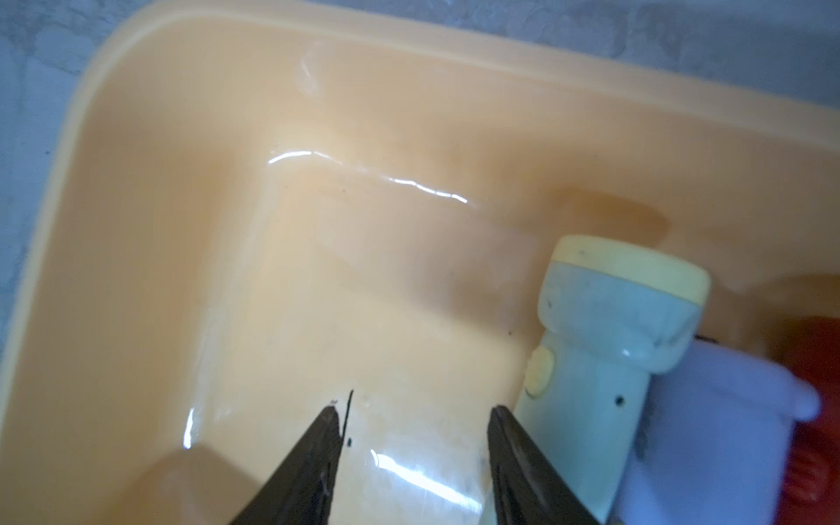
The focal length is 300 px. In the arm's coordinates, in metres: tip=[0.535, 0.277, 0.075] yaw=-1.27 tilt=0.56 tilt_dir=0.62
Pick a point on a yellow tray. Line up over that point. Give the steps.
Yellow tray: at (325, 177)
Spot straight below the gripper: (435, 380)
Offset right in the picture ≈ -0.057 m
Offset up in the picture ≈ 0.093 m
Picture right, in the arm's axes = (cos(yaw), sin(yaw)) = (cos(-1.27), sin(-1.27)) = (0.296, -0.955)
Picture up, in the arm's axes = (-sin(yaw), cos(yaw)) = (0.955, 0.296)
Move = offset right × picture right + offset up × picture up = -0.057 × (0.296, -0.955) + 0.093 × (0.955, 0.296) = (0.072, 0.082) m
New position = tip + move = (0.535, 0.277) + (0.072, 0.082) = (0.607, 0.359) m
Distance to move = √(0.072² + 0.082²) = 0.109 m
Lined up already (within 0.02 m)? 0.109 ≥ 0.02, so no
